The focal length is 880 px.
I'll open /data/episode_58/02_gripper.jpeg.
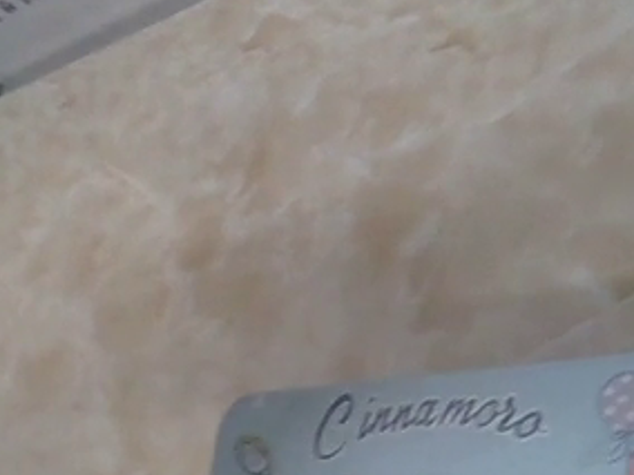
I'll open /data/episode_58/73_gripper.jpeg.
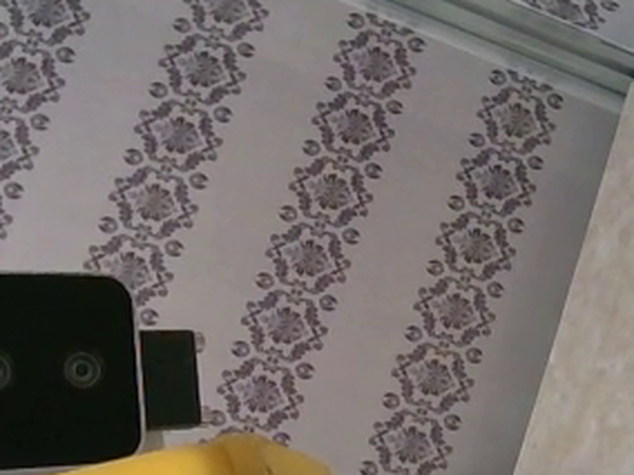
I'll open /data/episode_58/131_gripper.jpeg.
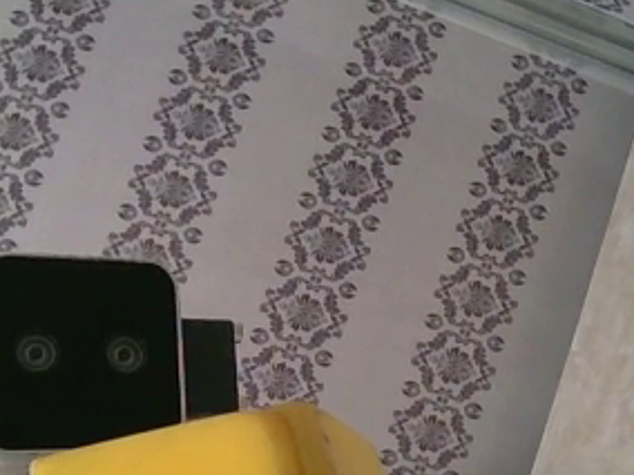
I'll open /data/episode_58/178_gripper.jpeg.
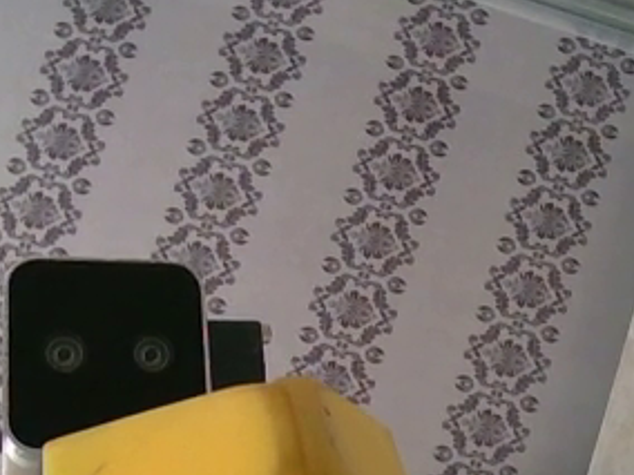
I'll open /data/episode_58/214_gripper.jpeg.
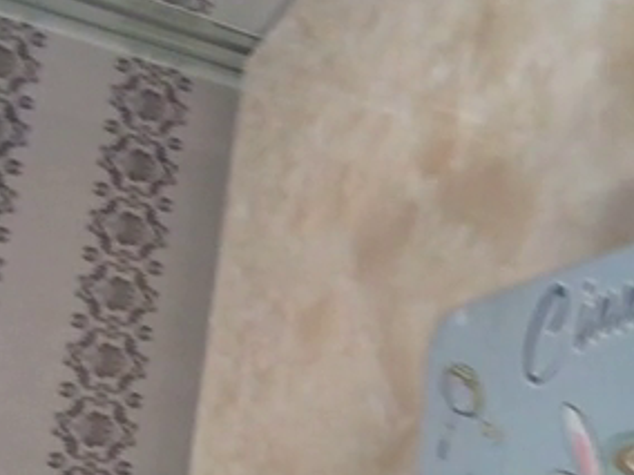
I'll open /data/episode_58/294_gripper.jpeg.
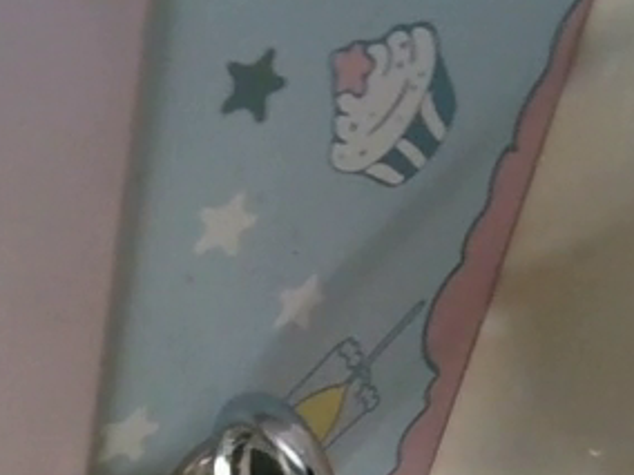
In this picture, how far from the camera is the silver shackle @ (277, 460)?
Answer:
8.9 centimetres
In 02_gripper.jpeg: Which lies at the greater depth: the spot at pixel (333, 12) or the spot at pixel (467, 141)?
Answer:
the spot at pixel (333, 12)
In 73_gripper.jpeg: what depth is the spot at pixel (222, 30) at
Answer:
76.1 centimetres
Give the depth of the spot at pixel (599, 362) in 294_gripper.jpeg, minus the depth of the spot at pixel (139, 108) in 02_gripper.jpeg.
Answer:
-51.9 centimetres
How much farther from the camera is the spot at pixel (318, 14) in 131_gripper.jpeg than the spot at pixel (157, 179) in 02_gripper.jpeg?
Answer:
19.6 centimetres
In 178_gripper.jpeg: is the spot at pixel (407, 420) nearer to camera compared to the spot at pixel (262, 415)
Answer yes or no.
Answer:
no
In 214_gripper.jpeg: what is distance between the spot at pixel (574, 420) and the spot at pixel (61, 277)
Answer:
62.9 centimetres
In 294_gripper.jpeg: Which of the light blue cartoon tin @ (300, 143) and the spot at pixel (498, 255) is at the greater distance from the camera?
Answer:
the spot at pixel (498, 255)
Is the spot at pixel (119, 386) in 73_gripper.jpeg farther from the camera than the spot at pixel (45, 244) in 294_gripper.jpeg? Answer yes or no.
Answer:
yes
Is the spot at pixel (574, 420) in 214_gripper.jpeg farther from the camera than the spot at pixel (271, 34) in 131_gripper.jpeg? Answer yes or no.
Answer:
no
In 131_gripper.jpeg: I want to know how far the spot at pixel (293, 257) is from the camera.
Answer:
72.8 centimetres
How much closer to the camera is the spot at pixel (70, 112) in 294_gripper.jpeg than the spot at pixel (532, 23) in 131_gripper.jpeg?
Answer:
69.9 centimetres
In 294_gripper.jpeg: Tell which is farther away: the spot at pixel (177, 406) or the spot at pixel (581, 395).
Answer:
the spot at pixel (581, 395)
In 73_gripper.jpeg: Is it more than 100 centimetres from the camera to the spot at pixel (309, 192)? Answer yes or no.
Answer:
no
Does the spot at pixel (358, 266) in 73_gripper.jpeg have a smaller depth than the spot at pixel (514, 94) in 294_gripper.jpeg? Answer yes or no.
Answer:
no
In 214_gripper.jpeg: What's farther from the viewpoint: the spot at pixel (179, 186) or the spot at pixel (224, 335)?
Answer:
the spot at pixel (179, 186)
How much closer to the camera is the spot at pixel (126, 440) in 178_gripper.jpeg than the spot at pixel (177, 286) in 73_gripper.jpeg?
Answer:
61.1 centimetres
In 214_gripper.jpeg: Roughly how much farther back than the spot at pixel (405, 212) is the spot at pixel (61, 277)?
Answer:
30.1 centimetres
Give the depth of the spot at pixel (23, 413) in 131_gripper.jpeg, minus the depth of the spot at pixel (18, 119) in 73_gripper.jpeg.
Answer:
-54.9 centimetres
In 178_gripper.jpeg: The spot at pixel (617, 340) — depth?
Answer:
71.0 centimetres
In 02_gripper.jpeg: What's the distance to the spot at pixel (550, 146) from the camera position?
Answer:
38.0 centimetres
